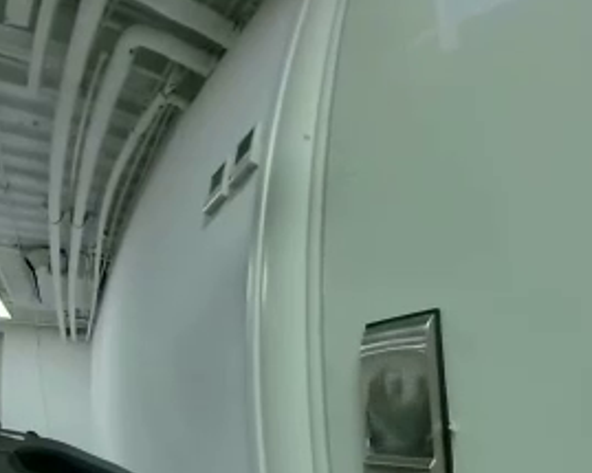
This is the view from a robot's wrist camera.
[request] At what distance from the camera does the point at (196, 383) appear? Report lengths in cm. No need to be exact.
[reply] 59
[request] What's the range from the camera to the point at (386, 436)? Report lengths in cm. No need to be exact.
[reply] 20
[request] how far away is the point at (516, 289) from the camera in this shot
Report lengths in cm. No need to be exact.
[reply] 16
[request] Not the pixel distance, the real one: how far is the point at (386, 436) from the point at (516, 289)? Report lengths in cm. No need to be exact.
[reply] 14
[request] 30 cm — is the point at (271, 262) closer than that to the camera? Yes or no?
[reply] no
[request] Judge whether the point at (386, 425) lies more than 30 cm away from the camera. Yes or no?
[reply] no
